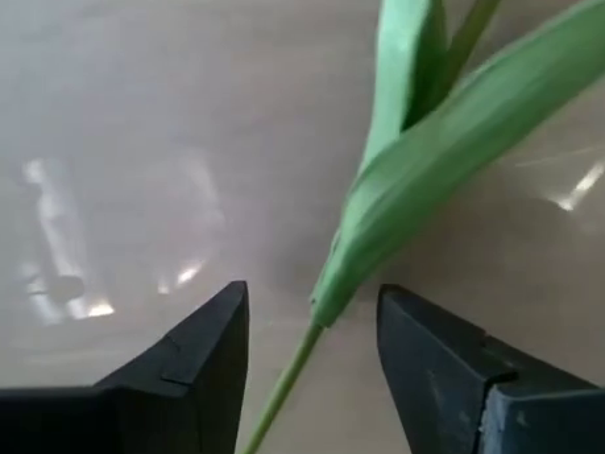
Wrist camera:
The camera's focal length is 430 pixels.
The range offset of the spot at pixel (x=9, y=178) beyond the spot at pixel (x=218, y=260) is 0.8 inches.
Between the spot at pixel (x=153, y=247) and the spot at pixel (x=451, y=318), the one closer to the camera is the spot at pixel (x=451, y=318).
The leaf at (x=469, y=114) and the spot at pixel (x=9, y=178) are 5.9 inches apart.
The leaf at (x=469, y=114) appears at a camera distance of 3.2 inches.
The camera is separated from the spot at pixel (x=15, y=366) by 6.3 inches.
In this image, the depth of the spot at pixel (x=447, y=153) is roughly 3.2 inches.
